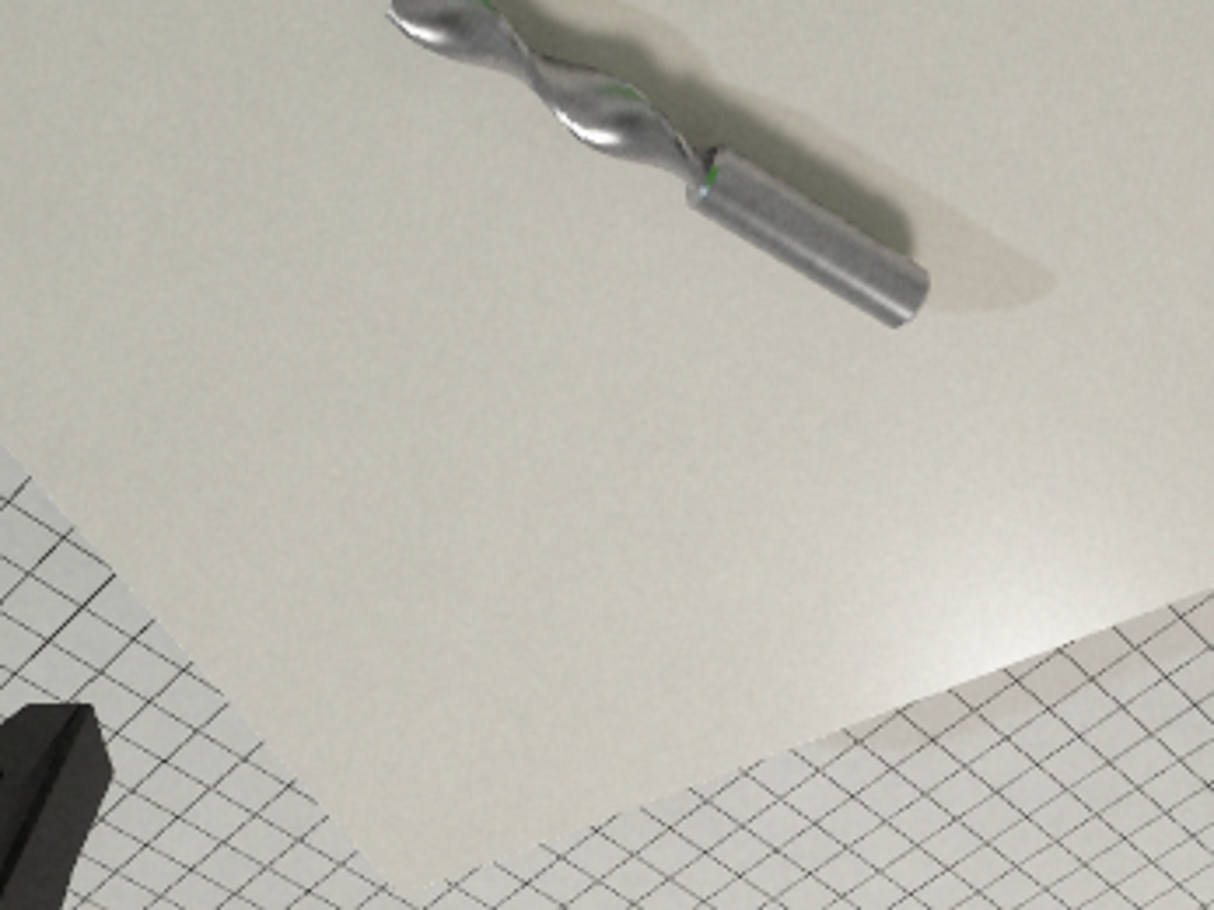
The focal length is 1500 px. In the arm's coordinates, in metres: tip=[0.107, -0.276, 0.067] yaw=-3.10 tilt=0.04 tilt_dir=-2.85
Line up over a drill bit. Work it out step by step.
Drill bit: pixel (652, 141)
Spot straight below the gripper: (649, 185)
Error right in the image ~ 0.000 m
Error up in the image ~ 0.010 m
Image right, in the arm's axes = (cos(yaw), sin(yaw)) = (cos(-3.10), sin(-3.10)) = (-0.999, -0.042)
Image up, in the arm's axes = (-sin(yaw), cos(yaw)) = (0.042, -0.999)
Move = error right * image right + error up * image up = 0.000 * (-0.999, -0.042) + 0.010 * (0.042, -0.999) = (0.000, -0.010) m
Goal = tip + move = (0.107, -0.276) + (0.000, -0.010) = (0.107, -0.286) m
Distance to move = sqrt(0.000**2 + (-0.010)**2) = 0.010 m
Lined up to begin with (within 0.02 m)? 0.010 < 0.02, so yes
